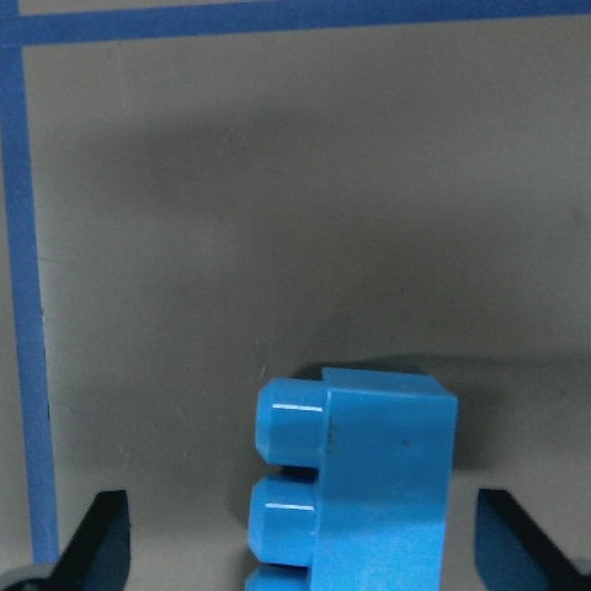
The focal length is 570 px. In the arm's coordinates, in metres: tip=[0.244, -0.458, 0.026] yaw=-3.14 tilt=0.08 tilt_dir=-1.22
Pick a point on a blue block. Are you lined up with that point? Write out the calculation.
Blue block: pixel (360, 526)
Where the gripper would land: (305, 482)
Gap right in the image ≈ 0.015 m
Gap up in the image ≈ -0.011 m
Image right, in the arm's axes = (cos(yaw), sin(yaw)) = (cos(-3.14), sin(-3.14)) = (-1.000, -0.002)
Image up, in the arm's axes = (-sin(yaw), cos(yaw)) = (0.002, -1.000)
Move = gap right × image right + gap up × image up = 0.015 × (-1.000, -0.002) + (-0.011) × (0.002, -1.000) = (-0.015, 0.011) m
Goal = tip + move = (0.244, -0.458) + (-0.015, 0.011) = (0.229, -0.447) m
Length of the move = √((-0.015)² + 0.011²) = 0.019 m
Lined up (within 0.02 m)? 0.019 < 0.02, so yes
